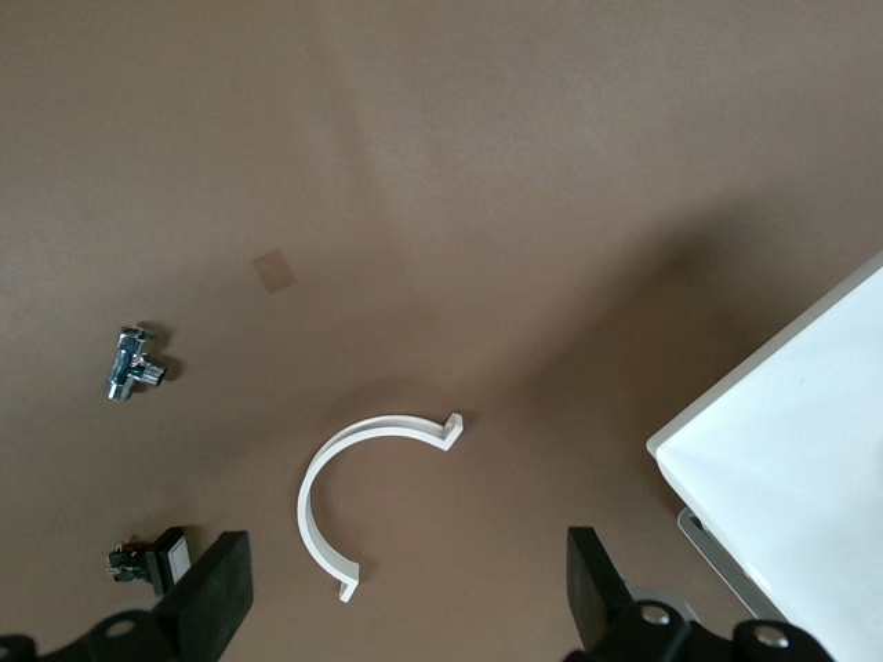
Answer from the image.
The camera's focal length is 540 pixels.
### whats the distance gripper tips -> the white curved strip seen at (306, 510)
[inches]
12.7 in

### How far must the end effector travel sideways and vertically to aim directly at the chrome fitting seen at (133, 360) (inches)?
9.0 in to the left, 0.9 in up

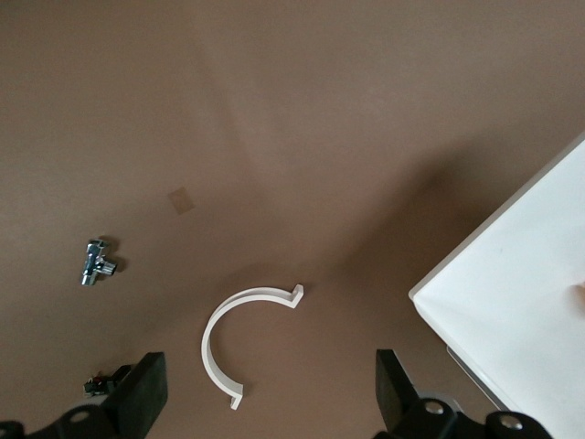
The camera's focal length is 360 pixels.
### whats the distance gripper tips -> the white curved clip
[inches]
13.4 in

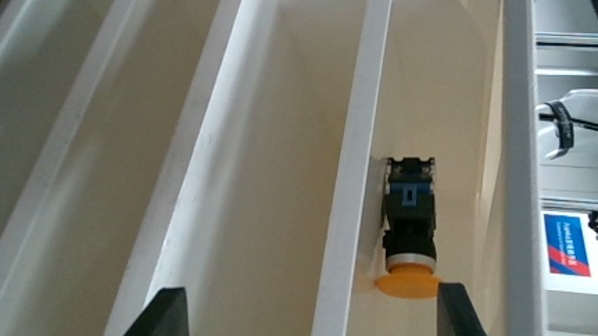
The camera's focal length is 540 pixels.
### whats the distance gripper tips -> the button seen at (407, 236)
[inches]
4.5 in

